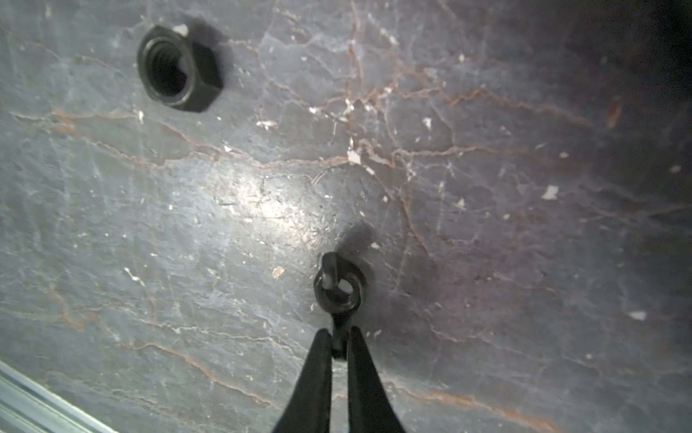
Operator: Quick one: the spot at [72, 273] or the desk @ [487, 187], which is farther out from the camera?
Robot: The spot at [72, 273].
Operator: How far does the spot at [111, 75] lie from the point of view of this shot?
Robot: 9.1 centimetres.
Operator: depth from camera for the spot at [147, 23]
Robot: 8.4 centimetres.
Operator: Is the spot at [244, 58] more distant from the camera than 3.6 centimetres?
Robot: Yes.
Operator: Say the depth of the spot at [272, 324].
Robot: 11.0 centimetres.
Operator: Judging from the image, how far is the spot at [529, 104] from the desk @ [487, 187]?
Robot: 2.5 centimetres.
